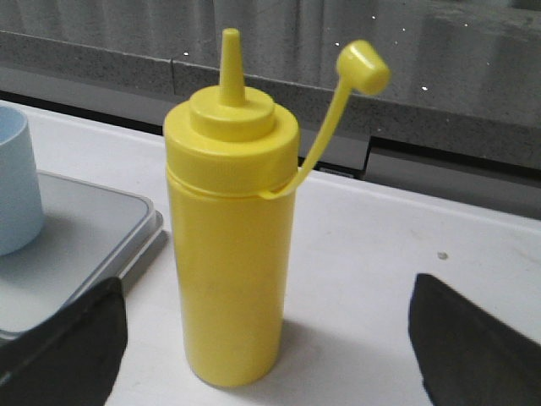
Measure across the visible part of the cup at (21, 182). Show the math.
True size ≈ 9.1 cm
Edge pixels: (21, 112), (21, 247)
Size in pixels = 247 - 112 = 135 px
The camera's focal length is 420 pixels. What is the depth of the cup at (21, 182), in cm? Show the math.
Distance from the camera = focal length · true size / size in pixels = 420 · 9.1 / 135 = 28.3 cm
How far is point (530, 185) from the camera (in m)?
0.41
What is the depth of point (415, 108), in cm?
39.0
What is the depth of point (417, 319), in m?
0.11
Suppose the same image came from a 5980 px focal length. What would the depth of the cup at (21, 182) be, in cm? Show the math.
Distance from the camera = focal length · true size / size in pixels = 5980 · 9.1 / 135 = 403.1 cm
